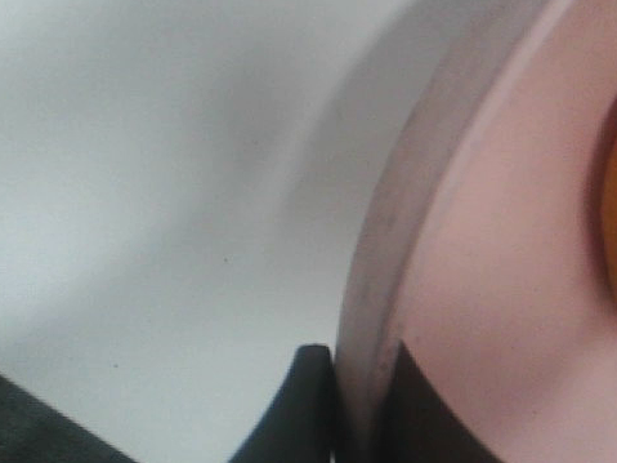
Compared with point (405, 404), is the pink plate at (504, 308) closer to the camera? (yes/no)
No.
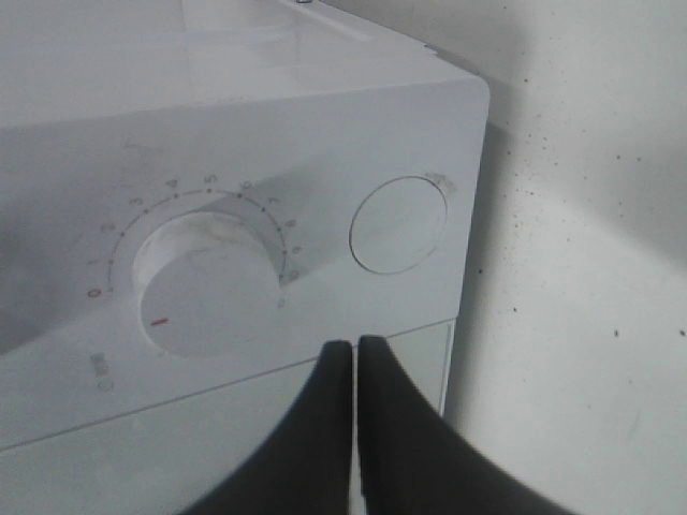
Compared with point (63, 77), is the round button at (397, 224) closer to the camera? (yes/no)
No.
